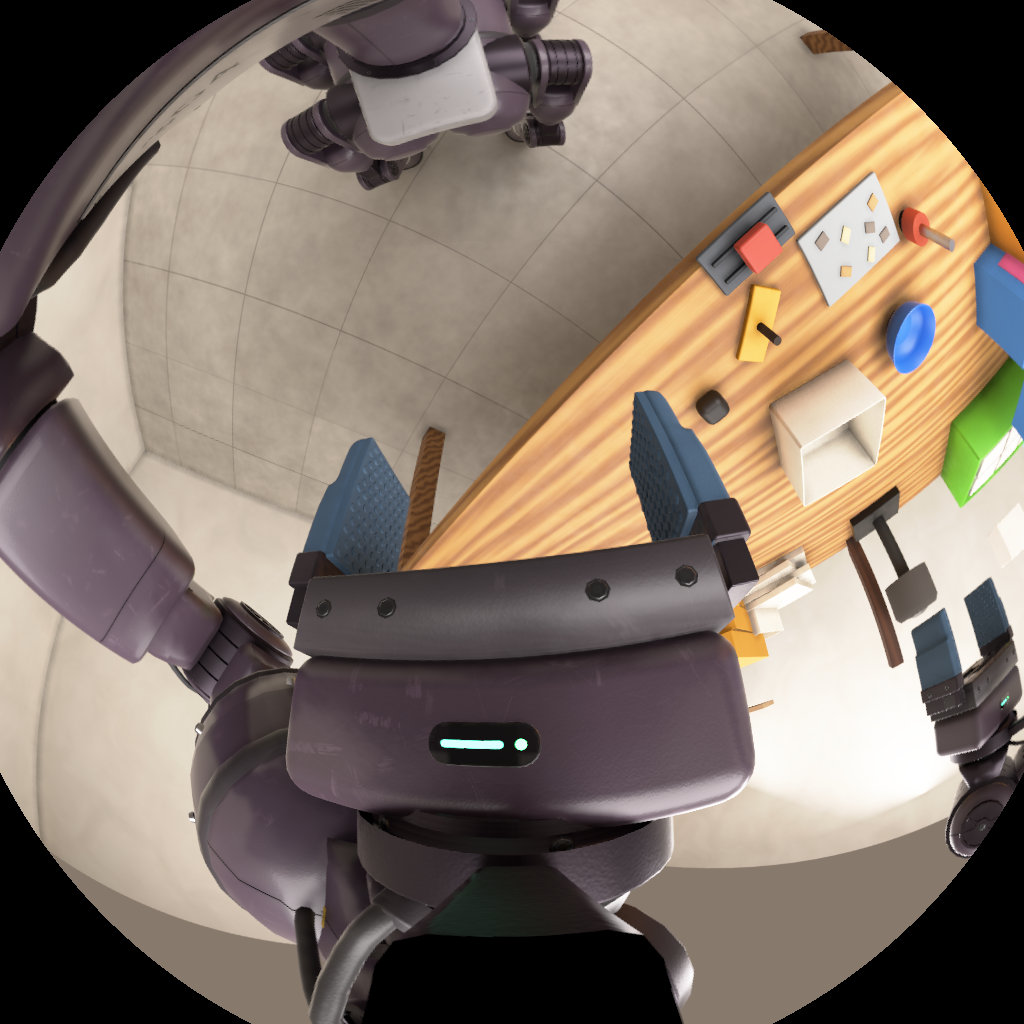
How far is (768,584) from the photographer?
95.5 cm

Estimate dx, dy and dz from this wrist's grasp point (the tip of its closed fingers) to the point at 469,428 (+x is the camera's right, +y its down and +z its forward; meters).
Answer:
(-0.181, -0.336, 1.325)

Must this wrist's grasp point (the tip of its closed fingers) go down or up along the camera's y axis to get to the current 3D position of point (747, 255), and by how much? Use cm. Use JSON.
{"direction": "up", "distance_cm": 26.9}

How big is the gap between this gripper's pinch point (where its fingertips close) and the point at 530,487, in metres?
0.50

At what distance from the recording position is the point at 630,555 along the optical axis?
0.07 m

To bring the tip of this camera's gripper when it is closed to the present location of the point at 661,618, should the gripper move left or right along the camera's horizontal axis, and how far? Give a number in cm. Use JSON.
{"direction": "right", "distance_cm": 2.9}

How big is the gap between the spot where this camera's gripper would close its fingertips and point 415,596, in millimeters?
75

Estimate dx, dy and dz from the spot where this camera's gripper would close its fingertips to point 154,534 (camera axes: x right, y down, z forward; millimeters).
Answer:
(-236, 39, 13)

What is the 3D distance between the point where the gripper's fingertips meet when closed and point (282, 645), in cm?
28.3

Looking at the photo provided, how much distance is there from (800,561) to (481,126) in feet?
4.69

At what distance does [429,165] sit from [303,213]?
0.43m

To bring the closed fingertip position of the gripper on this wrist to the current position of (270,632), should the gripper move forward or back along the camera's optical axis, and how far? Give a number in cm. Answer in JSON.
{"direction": "forward", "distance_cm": 12.0}

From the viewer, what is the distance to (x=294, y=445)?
1462 mm

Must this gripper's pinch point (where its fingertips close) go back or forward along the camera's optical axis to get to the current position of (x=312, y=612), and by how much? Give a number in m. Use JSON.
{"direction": "back", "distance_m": 0.059}

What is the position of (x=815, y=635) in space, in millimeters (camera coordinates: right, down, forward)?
(2120, 862, 1650)

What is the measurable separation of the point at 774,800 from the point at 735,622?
2090mm

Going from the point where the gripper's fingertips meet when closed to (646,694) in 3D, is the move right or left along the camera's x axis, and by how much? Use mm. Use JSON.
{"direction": "right", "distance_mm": 24}

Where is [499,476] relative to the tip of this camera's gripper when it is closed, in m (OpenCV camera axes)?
(-0.020, -0.038, 0.471)

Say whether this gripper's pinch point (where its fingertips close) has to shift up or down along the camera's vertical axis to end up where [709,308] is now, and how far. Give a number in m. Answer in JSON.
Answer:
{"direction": "up", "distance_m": 0.242}

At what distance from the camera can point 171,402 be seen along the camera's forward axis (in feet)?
3.67
